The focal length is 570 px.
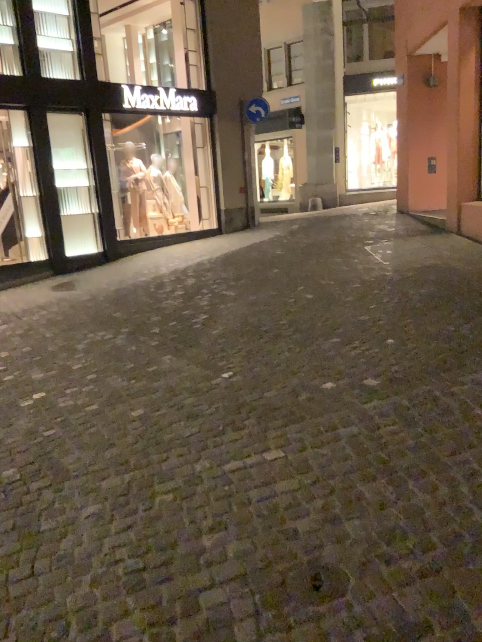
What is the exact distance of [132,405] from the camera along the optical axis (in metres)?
3.81

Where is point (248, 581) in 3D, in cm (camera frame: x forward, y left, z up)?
(199, -3, -90)

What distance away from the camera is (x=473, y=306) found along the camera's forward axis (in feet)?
15.1

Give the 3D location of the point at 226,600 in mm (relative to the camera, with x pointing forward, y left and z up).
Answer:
(1910, 47, -927)

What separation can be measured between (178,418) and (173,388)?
52 cm

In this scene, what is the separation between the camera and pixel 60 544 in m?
2.39

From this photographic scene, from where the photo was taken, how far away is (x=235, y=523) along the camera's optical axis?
92.1 inches

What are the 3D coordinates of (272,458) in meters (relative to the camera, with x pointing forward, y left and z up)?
(2.82, -0.15, -0.68)

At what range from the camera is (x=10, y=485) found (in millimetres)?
2987

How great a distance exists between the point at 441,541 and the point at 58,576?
1.42 meters

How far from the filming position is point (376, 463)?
2609 mm

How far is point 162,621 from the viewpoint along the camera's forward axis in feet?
6.11

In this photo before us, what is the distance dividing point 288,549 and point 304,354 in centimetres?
216

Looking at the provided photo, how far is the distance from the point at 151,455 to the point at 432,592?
1.66 meters

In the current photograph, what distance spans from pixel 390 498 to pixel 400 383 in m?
1.20

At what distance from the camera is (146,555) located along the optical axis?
222 cm

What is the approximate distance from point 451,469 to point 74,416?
2.40 meters

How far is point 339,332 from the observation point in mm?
4482

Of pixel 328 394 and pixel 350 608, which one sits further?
pixel 328 394
